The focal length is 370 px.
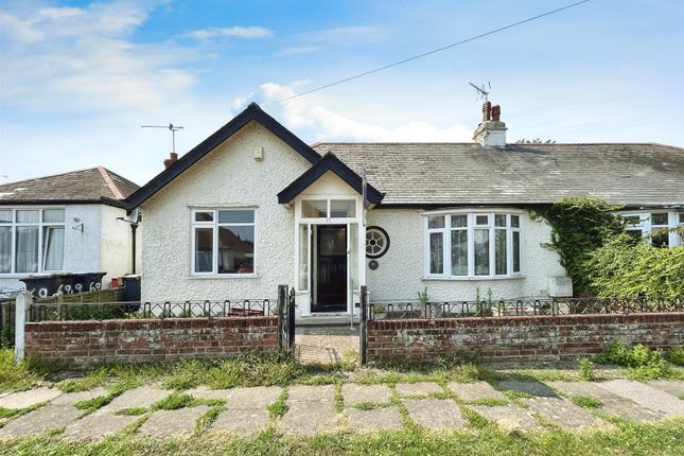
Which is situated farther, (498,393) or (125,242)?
(125,242)

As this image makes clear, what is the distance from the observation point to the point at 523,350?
6.50 metres

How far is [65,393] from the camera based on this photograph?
216 inches

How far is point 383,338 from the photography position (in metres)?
6.39

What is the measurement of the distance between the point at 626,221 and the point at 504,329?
8286mm

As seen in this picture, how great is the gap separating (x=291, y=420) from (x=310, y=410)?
0.32 m

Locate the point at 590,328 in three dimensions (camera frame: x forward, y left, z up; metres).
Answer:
(6.58, -4.38, -1.77)

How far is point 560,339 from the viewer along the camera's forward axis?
257 inches

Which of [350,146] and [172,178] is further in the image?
[350,146]

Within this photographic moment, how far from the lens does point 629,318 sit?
6641 mm

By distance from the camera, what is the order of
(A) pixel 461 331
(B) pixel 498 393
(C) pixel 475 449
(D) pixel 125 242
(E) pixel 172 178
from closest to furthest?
1. (C) pixel 475 449
2. (B) pixel 498 393
3. (A) pixel 461 331
4. (E) pixel 172 178
5. (D) pixel 125 242

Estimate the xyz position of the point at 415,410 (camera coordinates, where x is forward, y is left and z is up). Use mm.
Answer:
(4789, -940, -2350)

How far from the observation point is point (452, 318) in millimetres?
6473

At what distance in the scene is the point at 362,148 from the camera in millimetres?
15680

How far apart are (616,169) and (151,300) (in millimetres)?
16845

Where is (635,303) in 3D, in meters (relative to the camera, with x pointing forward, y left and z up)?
(7.12, -5.61, -1.45)

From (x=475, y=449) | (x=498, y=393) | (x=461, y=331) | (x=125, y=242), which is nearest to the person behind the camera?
(x=475, y=449)

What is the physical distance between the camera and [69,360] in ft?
20.6

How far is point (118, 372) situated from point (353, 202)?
6447mm

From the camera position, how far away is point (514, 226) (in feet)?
38.4

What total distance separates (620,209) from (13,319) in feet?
53.8

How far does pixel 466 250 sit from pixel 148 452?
377 inches

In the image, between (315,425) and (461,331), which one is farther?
(461,331)
